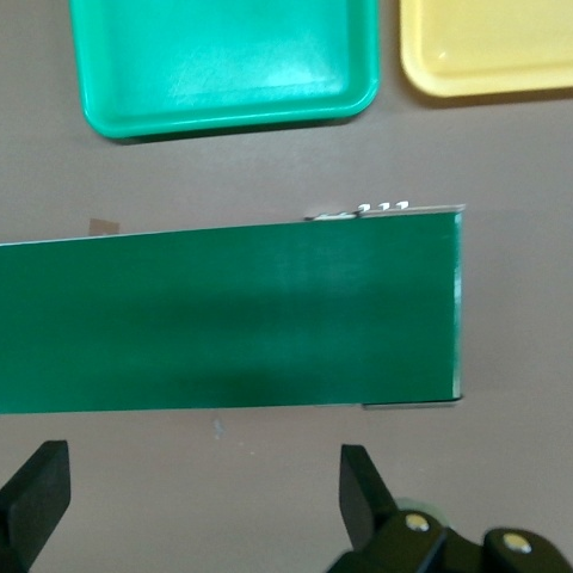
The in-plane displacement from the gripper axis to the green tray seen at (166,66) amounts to 2.0in to the left and 8.9in up.
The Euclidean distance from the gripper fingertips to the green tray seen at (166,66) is 14.1in.
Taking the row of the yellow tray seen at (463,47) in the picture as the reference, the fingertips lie below it.
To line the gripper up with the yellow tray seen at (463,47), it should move 7.9in to the right and 9.3in up.
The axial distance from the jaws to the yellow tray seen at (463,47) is 9.8in.
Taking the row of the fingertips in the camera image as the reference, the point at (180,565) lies below it.
